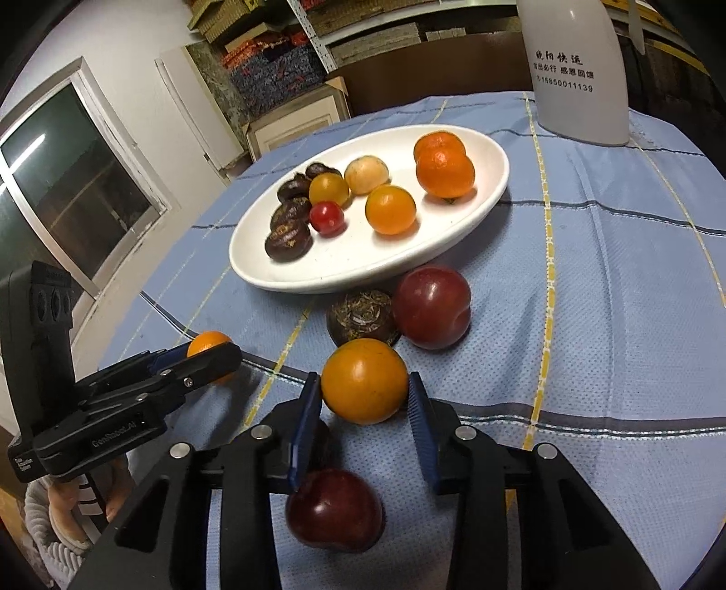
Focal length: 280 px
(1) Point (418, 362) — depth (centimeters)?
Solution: 14.3 cm
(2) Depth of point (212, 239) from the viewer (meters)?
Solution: 0.383 m
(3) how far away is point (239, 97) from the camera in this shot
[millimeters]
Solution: 1138 mm
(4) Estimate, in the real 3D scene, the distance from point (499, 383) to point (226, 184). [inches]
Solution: 62.2 in
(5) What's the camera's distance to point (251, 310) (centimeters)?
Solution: 22.7 cm
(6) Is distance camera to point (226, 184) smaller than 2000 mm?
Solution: yes
